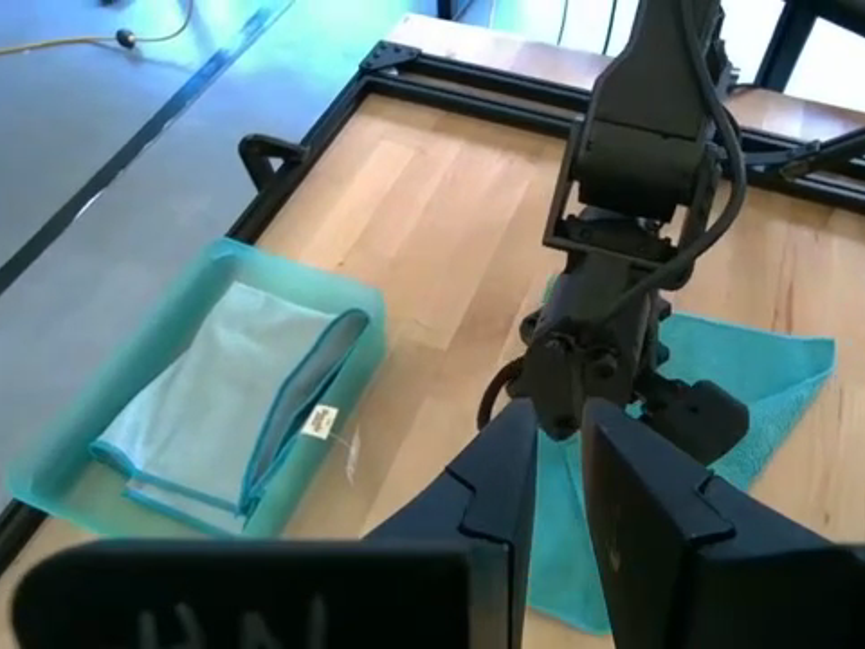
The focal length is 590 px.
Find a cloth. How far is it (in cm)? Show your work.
Position in the image: (197, 438)
Edges: (153, 507), (281, 300)
Size in the image = sqrt((281 - 153)**2 + (507 - 300)**2) = 243 px
Real size ~ 20.1 cm
Depth = focal length * real size / size in the image = 590 * 20.1 / 243 = 48.8 cm
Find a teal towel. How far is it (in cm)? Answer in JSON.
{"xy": [773, 368], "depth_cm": 53.0}
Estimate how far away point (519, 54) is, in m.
0.782
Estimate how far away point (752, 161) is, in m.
0.637
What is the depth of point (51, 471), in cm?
44.1
